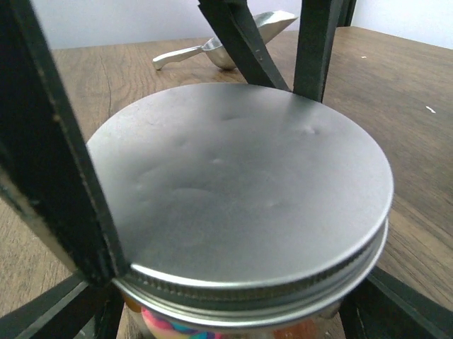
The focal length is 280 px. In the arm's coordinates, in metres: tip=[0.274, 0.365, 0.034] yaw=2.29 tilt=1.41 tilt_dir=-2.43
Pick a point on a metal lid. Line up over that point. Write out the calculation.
Metal lid: at (248, 192)
Where the gripper would land: (229, 268)
Offset right in the image ≈ 0.003 m
Offset up in the image ≈ -0.008 m, after correcting for the viewing angle (in raw pixels, the point is above the landing spot)
Image right, in the arm's axes = (cos(yaw), sin(yaw)) = (cos(2.29), sin(2.29)) = (-0.659, 0.752)
Image up, in the arm's axes = (-sin(yaw), cos(yaw)) = (-0.752, -0.659)
Move = offset right × image right + offset up × image up = 0.003 × (-0.659, 0.752) + (-0.008) × (-0.752, -0.659) = (0.004, 0.008) m
Goal = tip + move = (0.274, 0.365) + (0.004, 0.008) = (0.278, 0.373) m
Length of the move = √(0.004² + 0.008²) = 0.009 m
Already lined up (within 0.02 m)? 0.009 < 0.02, so yes
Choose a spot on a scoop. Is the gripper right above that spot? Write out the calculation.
Scoop: at (271, 22)
Where the gripper would land: (229, 268)
Offset right in the image ≈ 0.047 m
Offset up in the image ≈ 0.286 m
Image right, in the arm's axes = (cos(yaw), sin(yaw)) = (cos(2.29), sin(2.29)) = (-0.659, 0.752)
Image up, in the arm's axes = (-sin(yaw), cos(yaw)) = (-0.752, -0.659)
Move = offset right × image right + offset up × image up = 0.047 × (-0.659, 0.752) + 0.286 × (-0.752, -0.659) = (-0.246, -0.153) m
Goal = tip + move = (0.274, 0.365) + (-0.246, -0.153) = (0.028, 0.212) m
Length of the move = √((-0.246)² + (-0.153)²) = 0.290 m
Lined up (within 0.02 m)? 0.290 ≥ 0.02, so no
